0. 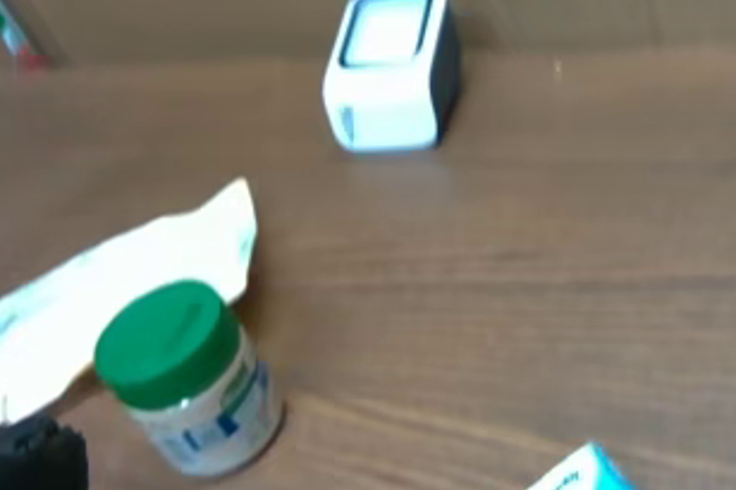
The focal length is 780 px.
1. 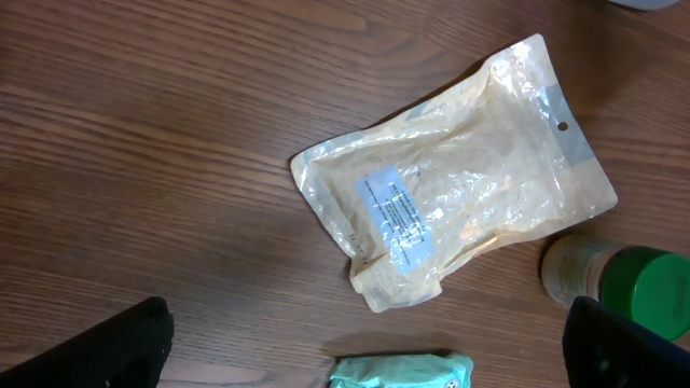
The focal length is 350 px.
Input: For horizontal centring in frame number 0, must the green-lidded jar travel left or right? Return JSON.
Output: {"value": "right"}
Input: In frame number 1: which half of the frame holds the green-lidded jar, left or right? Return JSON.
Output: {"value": "right"}
